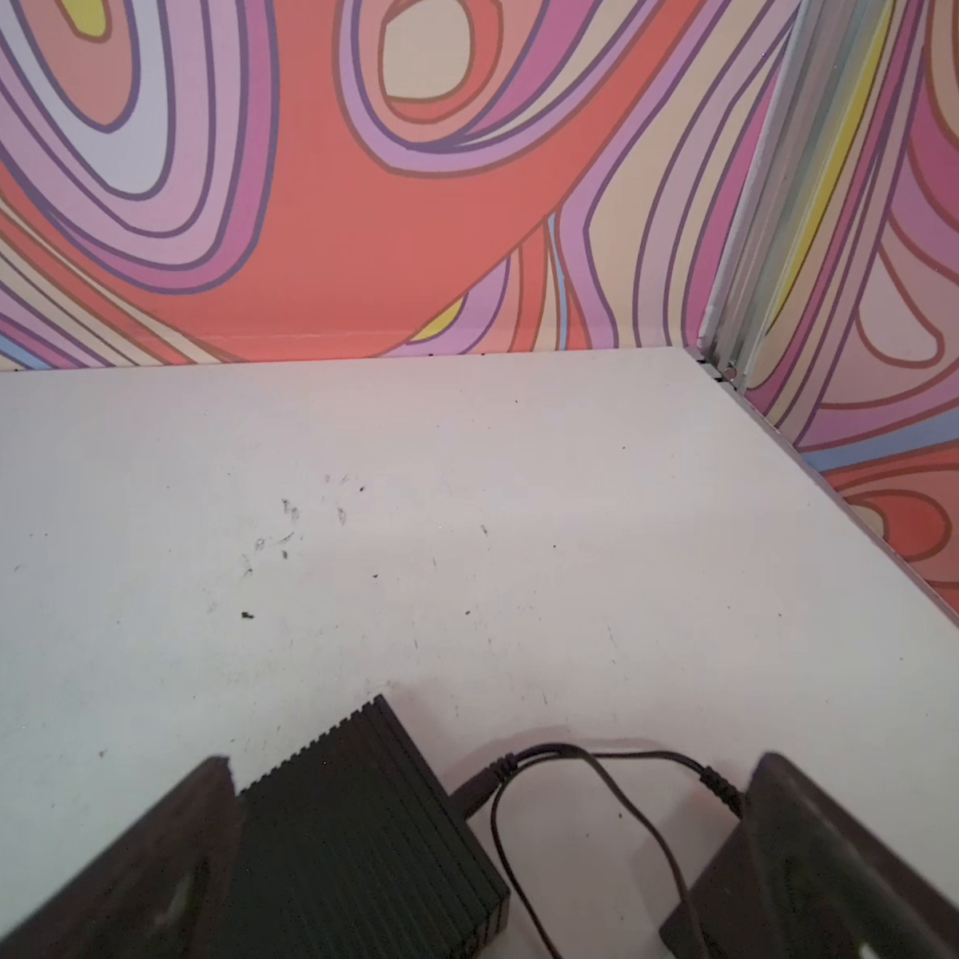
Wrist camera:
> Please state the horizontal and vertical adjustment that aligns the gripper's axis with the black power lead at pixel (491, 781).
Move 0.4 cm right and 7.6 cm down.
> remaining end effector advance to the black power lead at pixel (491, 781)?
It's 5.5 cm.
